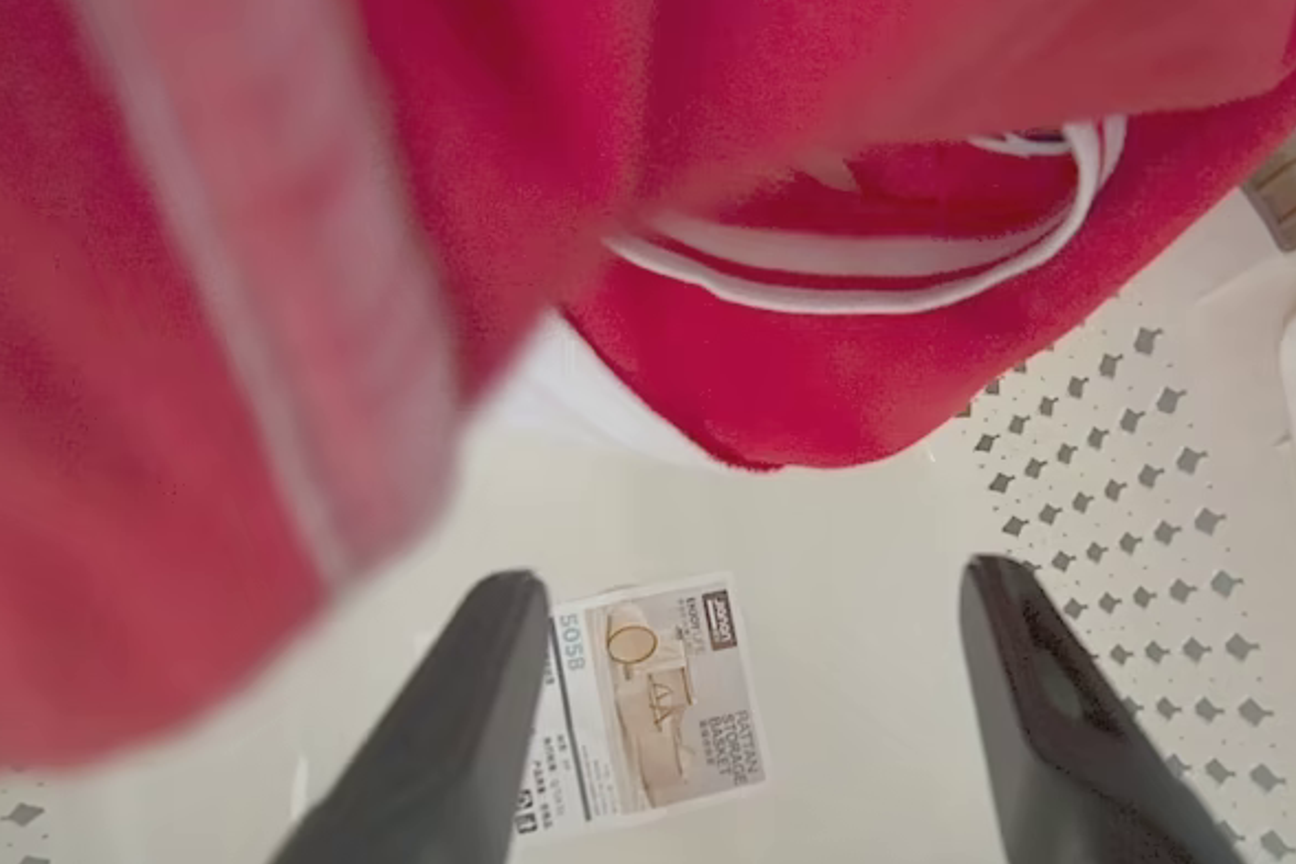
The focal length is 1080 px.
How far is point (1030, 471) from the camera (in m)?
0.252
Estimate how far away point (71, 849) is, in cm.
25.8
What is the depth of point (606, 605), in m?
0.286
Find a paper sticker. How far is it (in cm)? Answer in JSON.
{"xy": [648, 728], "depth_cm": 28.0}
